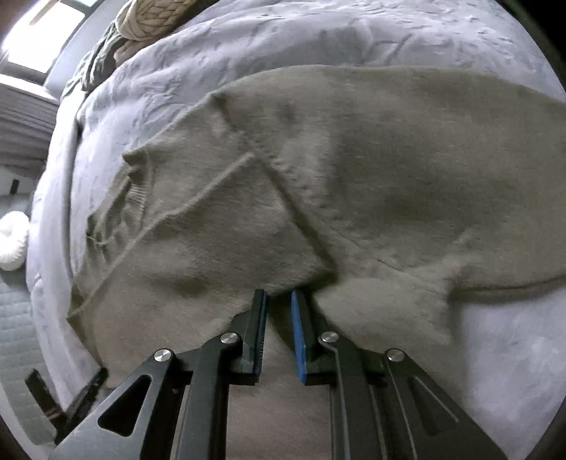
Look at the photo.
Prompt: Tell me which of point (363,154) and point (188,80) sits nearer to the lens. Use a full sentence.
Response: From the camera's viewpoint, the closer of point (363,154) and point (188,80) is point (363,154).

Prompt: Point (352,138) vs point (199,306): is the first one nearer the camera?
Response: Yes

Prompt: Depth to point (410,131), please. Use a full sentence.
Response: The estimated depth of point (410,131) from the camera is 8.6 centimeters.

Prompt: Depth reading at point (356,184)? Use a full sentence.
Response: The camera is separated from point (356,184) by 9.8 centimeters.

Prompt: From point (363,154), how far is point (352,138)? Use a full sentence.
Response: The 3D distance between point (363,154) and point (352,138) comes to 1.1 centimeters.

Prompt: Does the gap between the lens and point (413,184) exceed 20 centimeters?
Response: No

